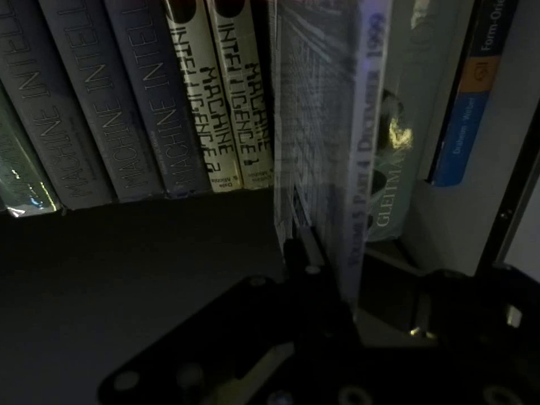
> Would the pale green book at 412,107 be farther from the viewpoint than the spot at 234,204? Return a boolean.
False
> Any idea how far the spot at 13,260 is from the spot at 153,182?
Approximately 22.9cm.
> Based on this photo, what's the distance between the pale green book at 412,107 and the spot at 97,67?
Approximately 21.6cm.
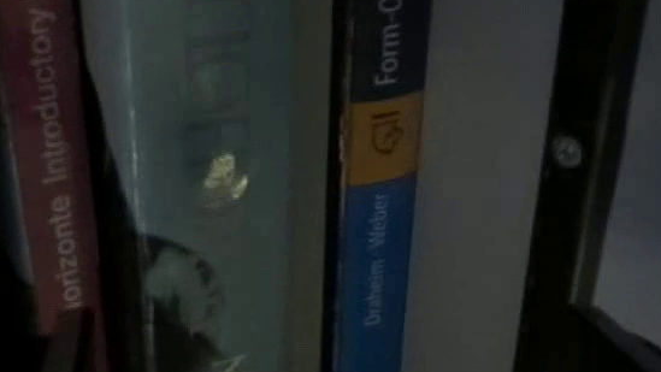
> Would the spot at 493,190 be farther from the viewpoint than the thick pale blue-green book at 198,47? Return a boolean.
True
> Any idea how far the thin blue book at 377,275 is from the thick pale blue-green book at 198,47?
Approximately 10.5cm.
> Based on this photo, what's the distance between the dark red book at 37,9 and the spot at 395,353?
Approximately 15.3cm.
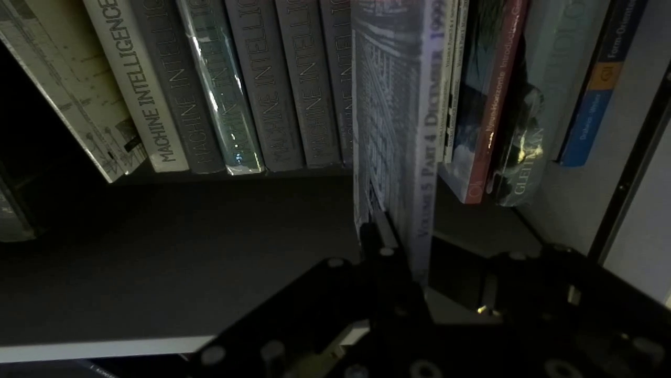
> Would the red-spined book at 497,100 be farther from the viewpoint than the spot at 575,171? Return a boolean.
False
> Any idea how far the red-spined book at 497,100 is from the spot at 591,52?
Approximately 8.3cm.
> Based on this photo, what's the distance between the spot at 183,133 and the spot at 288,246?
Approximately 18.0cm.
